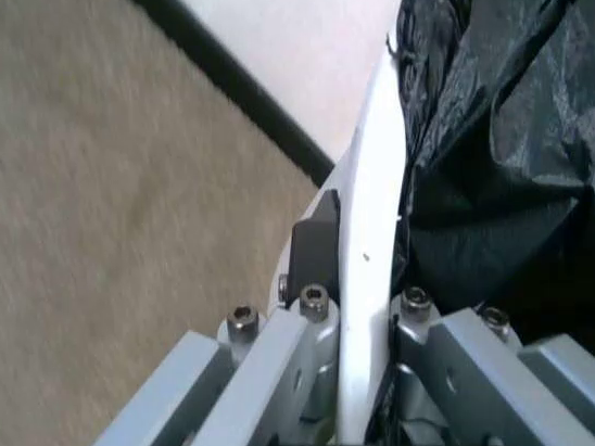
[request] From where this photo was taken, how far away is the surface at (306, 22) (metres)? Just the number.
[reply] 0.406
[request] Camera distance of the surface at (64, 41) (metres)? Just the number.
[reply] 0.381
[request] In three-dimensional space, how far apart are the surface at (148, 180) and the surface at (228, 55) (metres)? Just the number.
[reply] 0.162
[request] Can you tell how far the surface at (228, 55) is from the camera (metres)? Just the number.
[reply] 0.469
